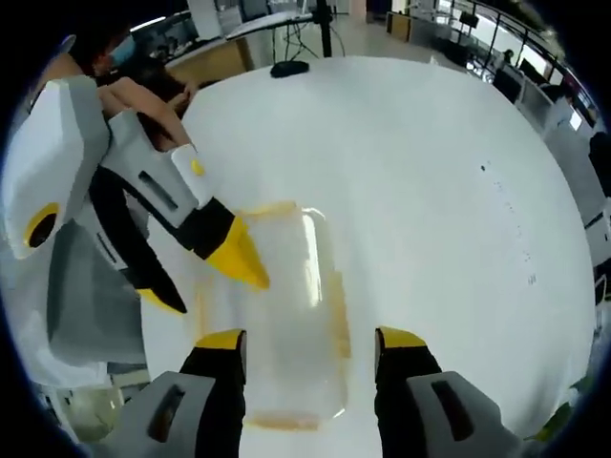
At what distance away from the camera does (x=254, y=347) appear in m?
0.187

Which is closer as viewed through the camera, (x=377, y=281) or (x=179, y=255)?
(x=377, y=281)

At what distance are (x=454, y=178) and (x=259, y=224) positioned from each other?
0.956 feet

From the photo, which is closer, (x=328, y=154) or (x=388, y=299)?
(x=388, y=299)

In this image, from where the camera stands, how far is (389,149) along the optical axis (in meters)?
0.269

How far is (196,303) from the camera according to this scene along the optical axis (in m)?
0.211

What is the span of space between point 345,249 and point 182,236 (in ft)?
0.559

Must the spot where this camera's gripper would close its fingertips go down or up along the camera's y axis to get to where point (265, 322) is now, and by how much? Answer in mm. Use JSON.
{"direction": "down", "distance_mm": 39}

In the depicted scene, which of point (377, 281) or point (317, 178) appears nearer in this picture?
point (377, 281)

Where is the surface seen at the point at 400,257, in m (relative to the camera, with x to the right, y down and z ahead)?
(0.103, 0.025, 0.209)

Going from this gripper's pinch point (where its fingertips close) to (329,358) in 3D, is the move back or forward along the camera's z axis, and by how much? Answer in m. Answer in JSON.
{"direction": "forward", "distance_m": 0.050}

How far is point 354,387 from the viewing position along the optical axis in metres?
0.161

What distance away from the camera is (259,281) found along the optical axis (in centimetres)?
11.7

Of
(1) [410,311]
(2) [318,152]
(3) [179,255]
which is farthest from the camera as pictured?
(2) [318,152]

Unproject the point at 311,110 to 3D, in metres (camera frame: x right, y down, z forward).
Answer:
(0.006, -0.228, 0.321)

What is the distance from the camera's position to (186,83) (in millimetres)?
602

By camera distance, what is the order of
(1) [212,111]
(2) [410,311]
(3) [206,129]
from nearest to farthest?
(2) [410,311] < (3) [206,129] < (1) [212,111]

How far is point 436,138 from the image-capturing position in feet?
0.897

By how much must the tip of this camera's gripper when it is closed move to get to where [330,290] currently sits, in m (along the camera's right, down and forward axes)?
(0.012, 0.003, 0.076)

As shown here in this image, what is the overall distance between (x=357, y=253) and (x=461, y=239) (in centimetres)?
14.5

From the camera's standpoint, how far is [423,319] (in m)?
0.180

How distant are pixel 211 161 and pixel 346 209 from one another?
23.5 centimetres

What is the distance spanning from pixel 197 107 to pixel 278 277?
498mm

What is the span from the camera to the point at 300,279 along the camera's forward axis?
0.212m

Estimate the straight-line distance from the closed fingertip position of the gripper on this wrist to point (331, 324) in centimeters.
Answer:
7.4

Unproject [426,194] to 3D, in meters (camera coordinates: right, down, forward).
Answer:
(0.158, -0.054, 0.235)

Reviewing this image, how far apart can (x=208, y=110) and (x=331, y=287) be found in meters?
0.474
